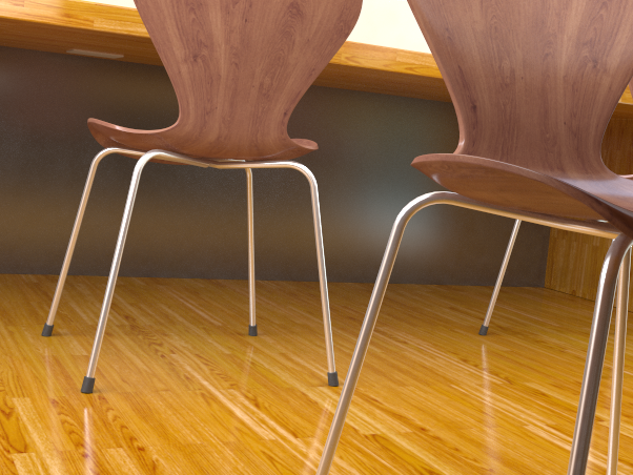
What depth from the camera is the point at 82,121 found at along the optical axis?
7.67 feet

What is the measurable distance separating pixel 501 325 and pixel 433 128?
74 centimetres

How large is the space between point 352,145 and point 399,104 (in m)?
0.19

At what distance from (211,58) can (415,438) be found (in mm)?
640

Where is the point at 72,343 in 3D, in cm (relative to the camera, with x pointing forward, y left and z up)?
(168, 44, -19)

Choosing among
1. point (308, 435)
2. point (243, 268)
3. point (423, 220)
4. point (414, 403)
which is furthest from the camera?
point (423, 220)

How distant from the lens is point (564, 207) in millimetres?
738

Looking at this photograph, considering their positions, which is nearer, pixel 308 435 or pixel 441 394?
pixel 308 435

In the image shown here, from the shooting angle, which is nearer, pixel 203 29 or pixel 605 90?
pixel 605 90

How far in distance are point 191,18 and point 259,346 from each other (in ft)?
2.24

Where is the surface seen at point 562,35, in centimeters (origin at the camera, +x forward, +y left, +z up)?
(100, -27, 22)

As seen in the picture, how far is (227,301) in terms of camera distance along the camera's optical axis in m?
2.24

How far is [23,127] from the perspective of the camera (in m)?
2.28

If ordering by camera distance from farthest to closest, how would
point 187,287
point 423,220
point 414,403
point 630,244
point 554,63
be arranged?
point 423,220 > point 187,287 > point 414,403 > point 554,63 > point 630,244

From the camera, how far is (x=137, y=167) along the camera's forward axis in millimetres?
1408

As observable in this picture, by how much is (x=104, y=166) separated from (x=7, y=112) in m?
0.27

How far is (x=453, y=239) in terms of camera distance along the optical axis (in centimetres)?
287

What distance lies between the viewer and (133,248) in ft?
8.01

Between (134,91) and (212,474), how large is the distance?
1.47m

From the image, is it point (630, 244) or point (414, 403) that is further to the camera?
point (414, 403)

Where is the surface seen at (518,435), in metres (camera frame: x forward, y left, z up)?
(1.40, -0.30, -0.29)

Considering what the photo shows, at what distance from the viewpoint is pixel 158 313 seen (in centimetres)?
201

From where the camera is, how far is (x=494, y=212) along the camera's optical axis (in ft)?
3.00
